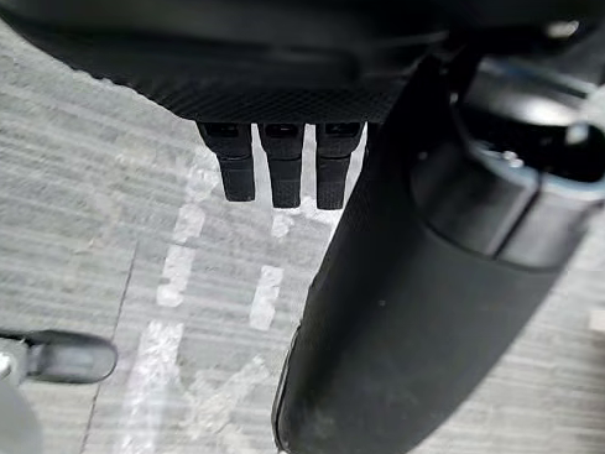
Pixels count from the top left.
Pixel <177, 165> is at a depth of 607 millimetres.
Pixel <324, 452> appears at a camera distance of 81 millimetres.
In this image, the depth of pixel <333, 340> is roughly 62 millimetres.
